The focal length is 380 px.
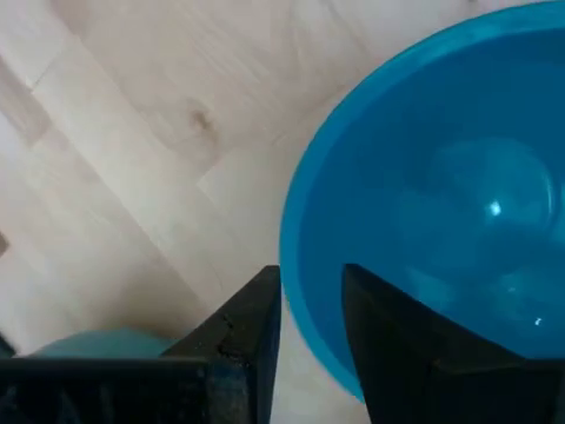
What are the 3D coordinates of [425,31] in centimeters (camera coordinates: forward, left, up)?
(15.9, -5.9, 7.5)

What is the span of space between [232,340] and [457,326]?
4.0 centimetres

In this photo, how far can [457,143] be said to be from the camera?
164mm

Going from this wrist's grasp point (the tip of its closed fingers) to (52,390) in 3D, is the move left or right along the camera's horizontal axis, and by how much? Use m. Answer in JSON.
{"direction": "left", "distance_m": 0.029}

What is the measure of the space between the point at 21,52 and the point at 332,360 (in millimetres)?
226

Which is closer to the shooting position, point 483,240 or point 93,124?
point 483,240

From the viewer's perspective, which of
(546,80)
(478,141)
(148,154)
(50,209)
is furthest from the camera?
(50,209)

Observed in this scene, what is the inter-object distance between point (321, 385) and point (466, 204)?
13.6 centimetres

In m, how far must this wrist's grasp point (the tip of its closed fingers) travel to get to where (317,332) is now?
0.04

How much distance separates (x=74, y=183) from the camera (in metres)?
0.22

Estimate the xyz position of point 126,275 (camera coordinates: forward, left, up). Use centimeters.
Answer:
(23.8, 9.9, -4.0)

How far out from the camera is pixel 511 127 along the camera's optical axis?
0.508 ft

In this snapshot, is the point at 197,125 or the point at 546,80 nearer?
the point at 546,80

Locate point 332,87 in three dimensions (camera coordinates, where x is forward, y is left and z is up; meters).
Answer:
(0.174, -0.023, 0.057)

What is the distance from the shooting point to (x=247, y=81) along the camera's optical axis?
182mm

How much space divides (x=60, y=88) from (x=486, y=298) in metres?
0.25

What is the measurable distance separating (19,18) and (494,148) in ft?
0.81

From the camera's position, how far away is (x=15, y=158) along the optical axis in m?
0.23

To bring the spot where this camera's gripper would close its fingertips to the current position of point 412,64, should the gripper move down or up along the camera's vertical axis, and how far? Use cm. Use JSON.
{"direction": "up", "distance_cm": 6.2}

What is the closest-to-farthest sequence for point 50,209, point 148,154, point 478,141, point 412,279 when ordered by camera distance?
point 478,141 < point 412,279 < point 148,154 < point 50,209

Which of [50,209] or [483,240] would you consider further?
[50,209]

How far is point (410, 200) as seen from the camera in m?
0.18

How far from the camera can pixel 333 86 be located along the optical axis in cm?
17.4

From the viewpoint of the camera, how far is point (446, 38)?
0.11m

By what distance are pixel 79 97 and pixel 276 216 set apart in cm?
12.7

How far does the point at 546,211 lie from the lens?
0.17 m

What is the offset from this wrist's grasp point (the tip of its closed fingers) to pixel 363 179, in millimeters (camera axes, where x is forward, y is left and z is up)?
(48, -26, 32)
